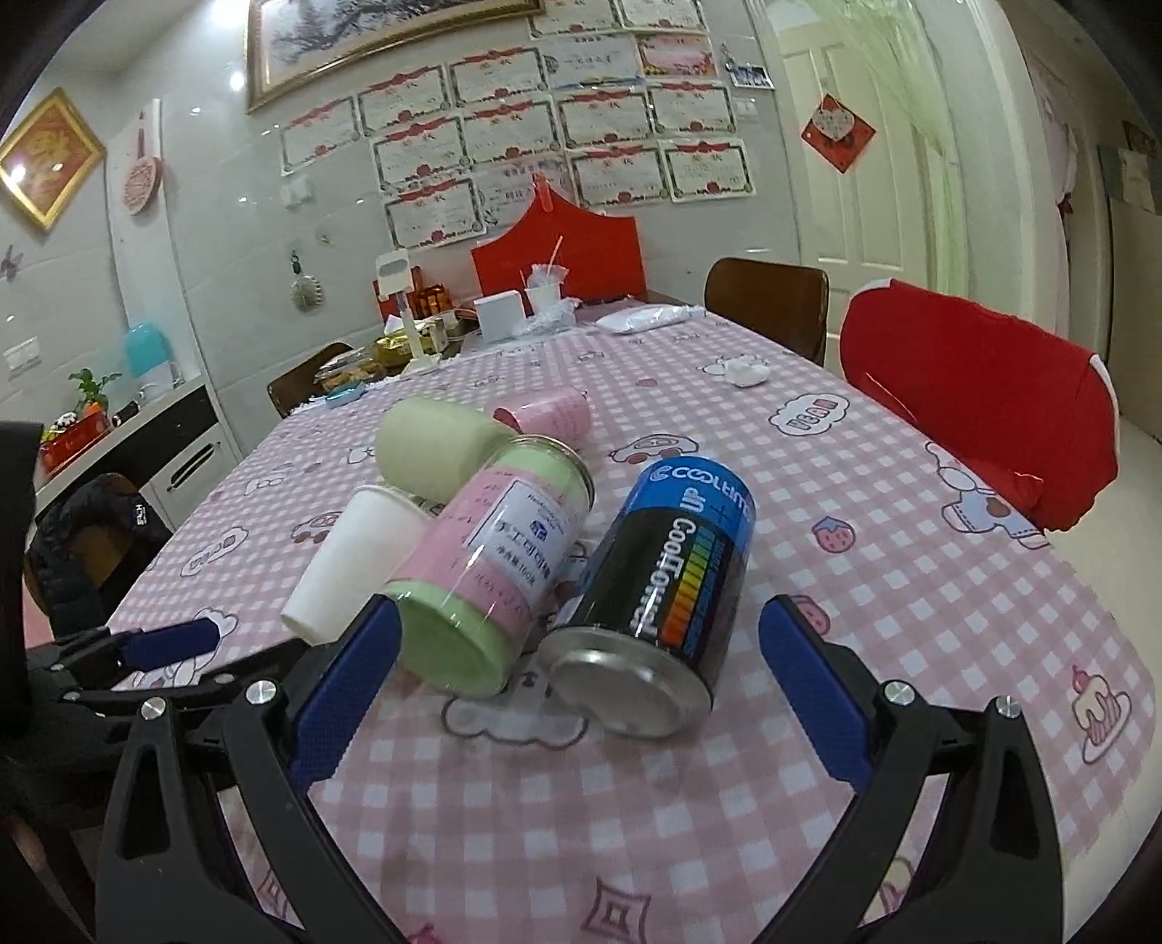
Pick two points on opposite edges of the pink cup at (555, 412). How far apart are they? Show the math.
Physical span ≈ 7.3 cm
Edges: (501, 399), (591, 421)
Apparent span = sqrt((591 - 501)^2 + (421 - 399)^2) = 93 px
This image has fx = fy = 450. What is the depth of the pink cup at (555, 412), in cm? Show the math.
Depth = focal length * physical span / apparent span = 450 * 7.3 / 93 = 35.3 cm
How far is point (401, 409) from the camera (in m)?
0.323
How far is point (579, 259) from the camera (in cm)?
99.4
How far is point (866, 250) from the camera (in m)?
1.637
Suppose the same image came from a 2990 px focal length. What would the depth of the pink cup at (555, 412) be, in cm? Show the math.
Depth = focal length * physical span / apparent span = 2990 * 7.3 / 93 = 234.7 cm
